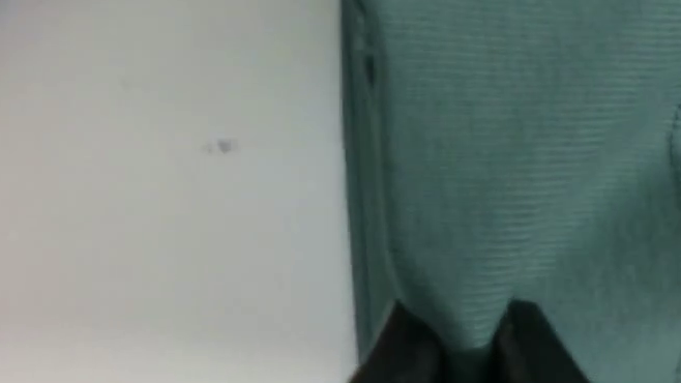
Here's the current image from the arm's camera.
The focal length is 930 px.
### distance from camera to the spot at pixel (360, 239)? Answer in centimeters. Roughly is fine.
19 centimeters

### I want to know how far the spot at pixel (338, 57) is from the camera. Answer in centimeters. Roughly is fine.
19 centimeters

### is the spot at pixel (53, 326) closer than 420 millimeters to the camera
yep

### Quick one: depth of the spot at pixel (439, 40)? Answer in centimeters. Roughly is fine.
13 centimeters

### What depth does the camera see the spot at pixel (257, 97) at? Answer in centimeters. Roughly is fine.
19 centimeters

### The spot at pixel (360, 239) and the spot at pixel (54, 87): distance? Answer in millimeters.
71 millimeters

